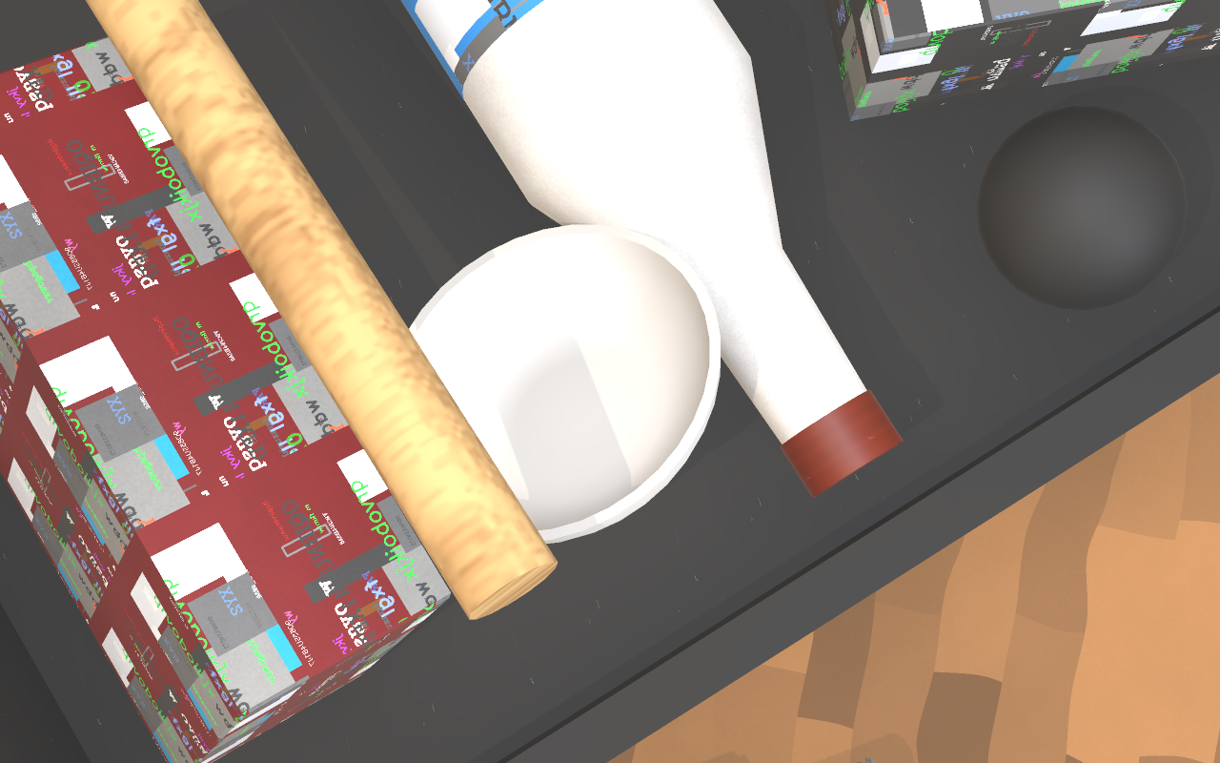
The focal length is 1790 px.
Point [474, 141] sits 55.4 cm from the camera.
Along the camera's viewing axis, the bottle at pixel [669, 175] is 48.4 cm out.
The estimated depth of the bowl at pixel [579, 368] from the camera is 50.5 cm.
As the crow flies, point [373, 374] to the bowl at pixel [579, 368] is 9.0 cm.
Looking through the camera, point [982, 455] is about 54.0 cm away.
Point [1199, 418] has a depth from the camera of 54.4 cm.
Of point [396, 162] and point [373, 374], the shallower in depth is point [373, 374].
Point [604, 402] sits 49.6 cm from the camera.
